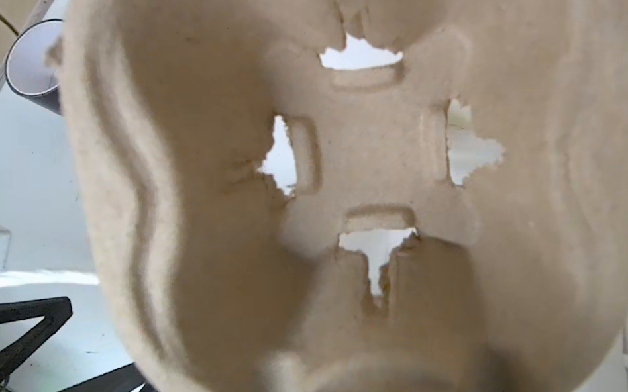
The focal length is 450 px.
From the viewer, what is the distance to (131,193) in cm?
8.2

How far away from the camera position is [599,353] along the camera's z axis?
0.243 ft

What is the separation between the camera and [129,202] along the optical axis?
0.269 feet

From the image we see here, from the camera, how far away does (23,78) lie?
0.525 meters

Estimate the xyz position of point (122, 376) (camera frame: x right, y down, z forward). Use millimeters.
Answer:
(-98, 89, 261)

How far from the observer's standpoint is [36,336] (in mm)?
333

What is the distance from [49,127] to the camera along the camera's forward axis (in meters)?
0.546

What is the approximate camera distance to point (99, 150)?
80 mm

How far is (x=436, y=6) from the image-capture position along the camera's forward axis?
8.2cm

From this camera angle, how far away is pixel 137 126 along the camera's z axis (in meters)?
0.081
